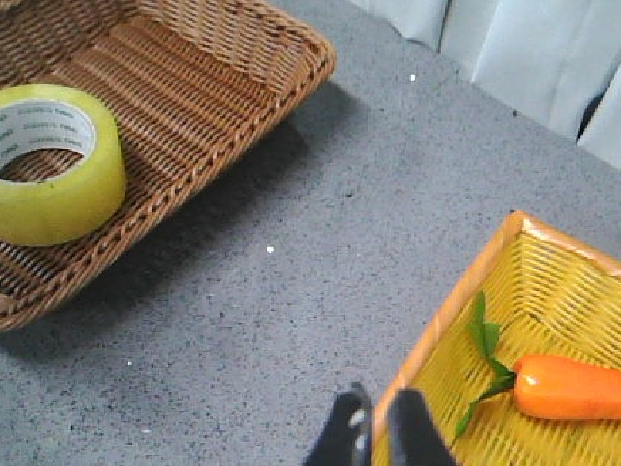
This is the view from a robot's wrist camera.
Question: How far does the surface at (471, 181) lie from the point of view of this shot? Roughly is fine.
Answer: ~58 cm

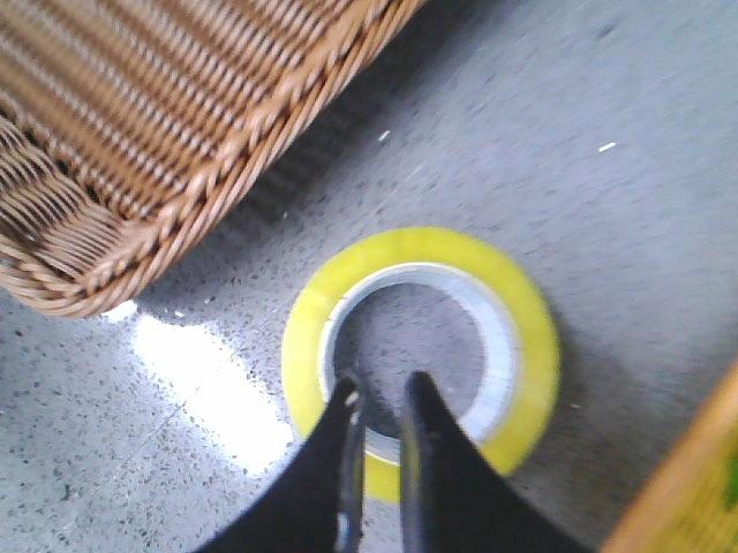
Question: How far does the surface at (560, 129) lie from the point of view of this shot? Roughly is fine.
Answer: ~28 cm

